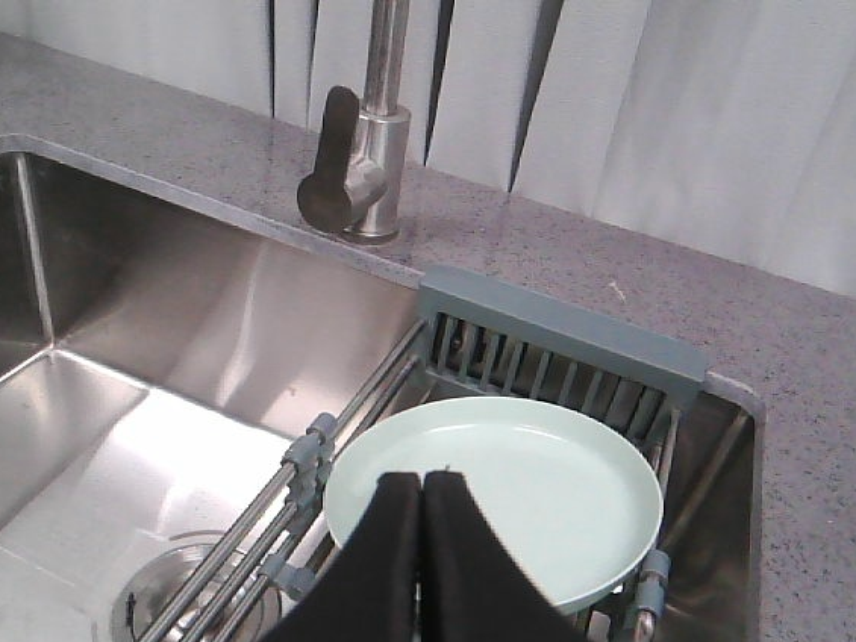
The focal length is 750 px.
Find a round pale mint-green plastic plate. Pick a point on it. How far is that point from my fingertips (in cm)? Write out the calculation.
Where the fingertips would meet: at (423, 526), depth ~ 12.0 cm
Round pale mint-green plastic plate: at (568, 495), depth ~ 43.3 cm
Ahead = object depth - fingertip depth = 43.3 - 12.0 = 31.3 cm
Right of the fingertips ~ 8.3 cm
Down from the fingertips ~ 6.1 cm
Distance = sqrt(ahead**2 + right**2 + down**2) = sqrt(31.3**2 + 8.3**2 + 6.1**2) = 33.0 cm
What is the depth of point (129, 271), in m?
0.62
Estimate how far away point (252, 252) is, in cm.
57.0
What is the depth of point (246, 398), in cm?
64.1
